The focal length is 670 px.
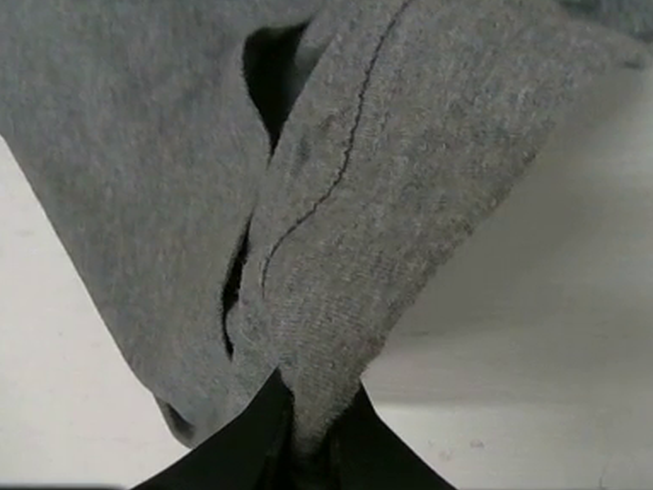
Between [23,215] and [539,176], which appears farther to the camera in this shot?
[23,215]

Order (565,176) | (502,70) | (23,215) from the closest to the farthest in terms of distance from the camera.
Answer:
(502,70) → (565,176) → (23,215)

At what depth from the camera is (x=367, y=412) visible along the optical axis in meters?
0.107

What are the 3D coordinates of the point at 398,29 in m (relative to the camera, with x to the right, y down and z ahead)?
(0.013, -0.038, 0.123)

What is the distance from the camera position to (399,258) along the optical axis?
0.434ft

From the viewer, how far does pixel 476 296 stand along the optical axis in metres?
0.252

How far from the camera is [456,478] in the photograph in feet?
0.916

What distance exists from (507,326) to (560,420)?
0.044 meters

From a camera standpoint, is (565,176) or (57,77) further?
(57,77)

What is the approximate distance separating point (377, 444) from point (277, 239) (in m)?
0.061

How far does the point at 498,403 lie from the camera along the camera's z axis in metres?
0.261

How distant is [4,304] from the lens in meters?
0.353

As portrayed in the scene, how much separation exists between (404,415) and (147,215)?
0.133 metres

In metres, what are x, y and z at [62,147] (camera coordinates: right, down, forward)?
(-0.103, -0.037, 0.265)

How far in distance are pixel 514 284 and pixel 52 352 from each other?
24.2 centimetres

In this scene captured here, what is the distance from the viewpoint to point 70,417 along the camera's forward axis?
14.23 inches

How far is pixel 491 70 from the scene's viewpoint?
117 millimetres

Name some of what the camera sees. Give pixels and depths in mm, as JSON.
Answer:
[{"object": "shorts", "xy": [362, 132], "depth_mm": 128}]
